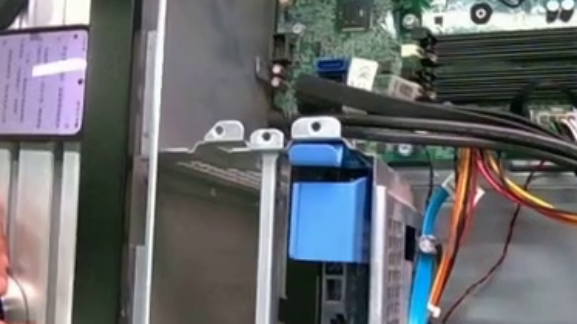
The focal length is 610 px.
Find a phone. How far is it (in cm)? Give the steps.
Pixel: (3, 82)
Opposite edges: (2, 33), (2, 138)
Apparent span = 138 − 33 = 105 px
True span ≈ 7.7 cm
Distance from the camera = focal length × true span ÷ apparent span = 610 × 7.7 ÷ 105 = 44.7 cm
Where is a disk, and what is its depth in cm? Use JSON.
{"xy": [330, 315], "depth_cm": 20.6}
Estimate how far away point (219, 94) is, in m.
0.311
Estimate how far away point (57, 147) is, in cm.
43.4
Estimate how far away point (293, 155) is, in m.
0.203
